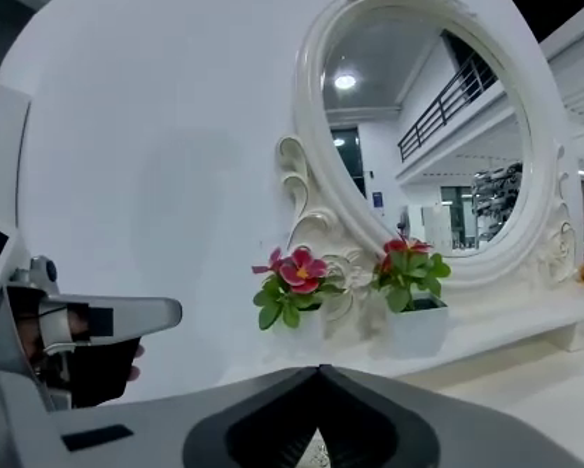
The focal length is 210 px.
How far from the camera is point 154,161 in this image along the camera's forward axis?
412 mm

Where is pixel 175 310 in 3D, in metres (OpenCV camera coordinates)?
(-0.092, 0.057, 0.150)

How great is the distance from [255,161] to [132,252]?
334 millimetres

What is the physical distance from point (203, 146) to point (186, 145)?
4.0 centimetres

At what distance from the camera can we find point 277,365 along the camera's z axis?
24.3cm

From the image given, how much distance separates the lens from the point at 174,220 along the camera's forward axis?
40.6 cm

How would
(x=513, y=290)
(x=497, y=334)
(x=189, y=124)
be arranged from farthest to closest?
(x=189, y=124) > (x=513, y=290) > (x=497, y=334)

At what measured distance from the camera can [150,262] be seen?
0.41 metres

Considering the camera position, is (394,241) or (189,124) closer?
(394,241)

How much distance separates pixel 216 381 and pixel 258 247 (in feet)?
1.04

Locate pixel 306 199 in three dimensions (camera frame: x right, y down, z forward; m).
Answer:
(0.021, -0.053, 0.327)

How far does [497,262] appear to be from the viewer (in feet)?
0.87

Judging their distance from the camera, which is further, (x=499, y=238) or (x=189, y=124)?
(x=189, y=124)

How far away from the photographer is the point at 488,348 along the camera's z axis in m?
0.18

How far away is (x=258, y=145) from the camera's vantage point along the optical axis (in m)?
0.38

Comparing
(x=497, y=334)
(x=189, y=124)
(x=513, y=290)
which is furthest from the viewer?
(x=189, y=124)

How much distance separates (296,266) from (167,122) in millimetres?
420

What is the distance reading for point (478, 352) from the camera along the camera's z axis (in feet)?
0.59

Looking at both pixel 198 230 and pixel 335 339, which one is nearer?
pixel 335 339

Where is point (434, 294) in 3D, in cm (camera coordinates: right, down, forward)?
(17.3, 7.2, 21.4)

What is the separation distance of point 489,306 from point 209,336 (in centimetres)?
54.1

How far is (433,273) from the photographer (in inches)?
8.43

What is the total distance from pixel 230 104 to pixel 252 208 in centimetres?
21.4
